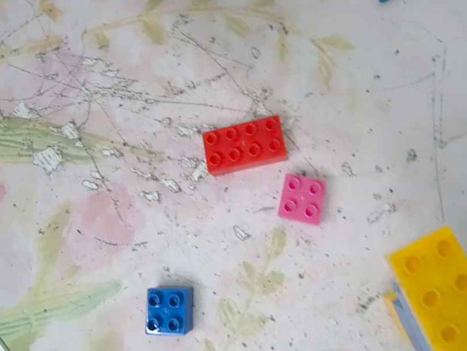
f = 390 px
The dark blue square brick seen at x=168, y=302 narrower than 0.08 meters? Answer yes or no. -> yes
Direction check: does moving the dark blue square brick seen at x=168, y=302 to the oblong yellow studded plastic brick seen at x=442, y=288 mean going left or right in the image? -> right
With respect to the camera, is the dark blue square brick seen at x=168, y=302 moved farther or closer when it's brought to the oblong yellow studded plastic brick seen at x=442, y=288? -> closer
